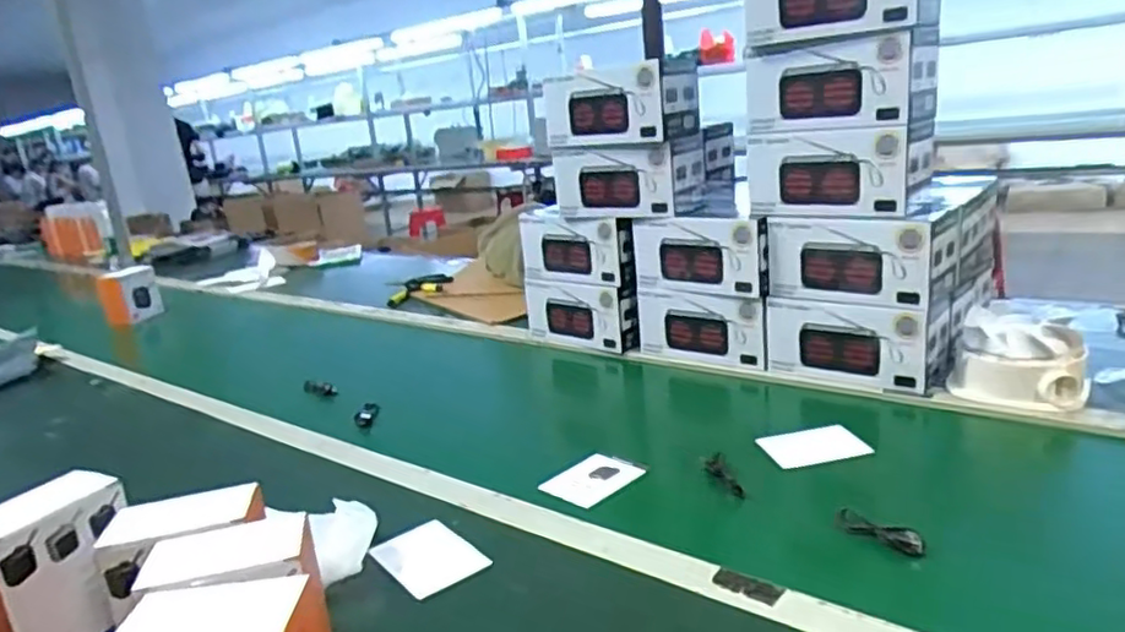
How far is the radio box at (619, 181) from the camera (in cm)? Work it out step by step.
Endpoints: (555, 190), (705, 173)
True size ≈ 21.6 cm
Apparent size = sqrt((705 - 555)^2 + (190 - 173)^2) = 151 px
Focal length ≈ 750 px
Depth = focal length * true size / apparent size = 750 * 21.6 / 151 = 107.3 cm
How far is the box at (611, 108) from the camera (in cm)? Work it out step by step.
Endpoints: (544, 109), (699, 97)
True size ≈ 21.6 cm
Apparent size = sqrt((699 - 544)^2 + (109 - 97)^2) = 155 px
Depth = focal length * true size / apparent size = 750 * 21.6 / 155 = 104.5 cm
